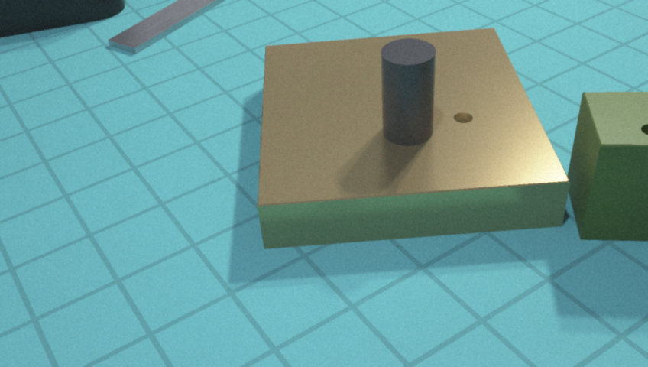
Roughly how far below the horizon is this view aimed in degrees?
39 degrees
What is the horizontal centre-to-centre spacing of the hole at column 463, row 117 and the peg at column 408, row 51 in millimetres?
25mm
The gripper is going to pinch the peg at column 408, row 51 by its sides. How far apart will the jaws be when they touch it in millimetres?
20mm
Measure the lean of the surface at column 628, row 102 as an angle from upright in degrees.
90 degrees
